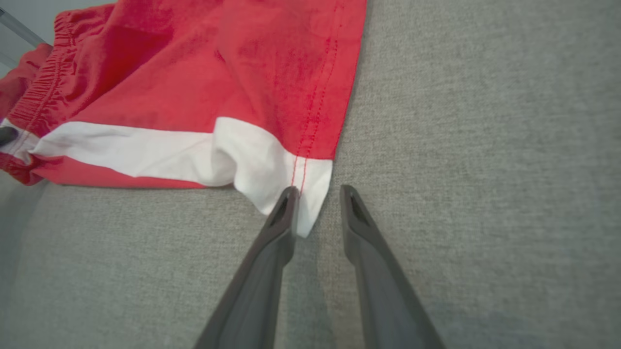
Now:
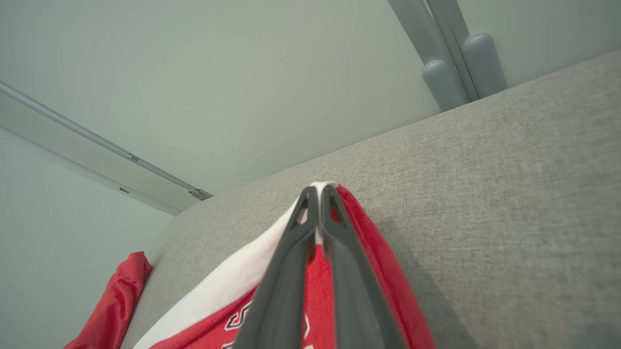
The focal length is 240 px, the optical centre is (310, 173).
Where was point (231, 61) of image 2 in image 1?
out of view
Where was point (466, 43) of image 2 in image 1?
out of view
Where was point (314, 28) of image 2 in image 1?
out of view
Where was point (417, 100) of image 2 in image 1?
out of view
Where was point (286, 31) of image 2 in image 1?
out of view
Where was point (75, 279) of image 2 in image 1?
out of view
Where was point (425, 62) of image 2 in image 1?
out of view
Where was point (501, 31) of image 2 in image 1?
out of view
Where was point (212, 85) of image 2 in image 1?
out of view
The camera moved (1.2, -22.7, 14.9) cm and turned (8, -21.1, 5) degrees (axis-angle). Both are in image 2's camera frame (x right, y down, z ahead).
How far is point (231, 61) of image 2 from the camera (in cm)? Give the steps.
Same point in image 1: out of view, so can't triangulate
Depth by eye ≈ 43.9 cm
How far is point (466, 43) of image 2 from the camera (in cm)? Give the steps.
Same point in image 1: out of view, so can't triangulate
Depth by eye ≈ 32.7 cm
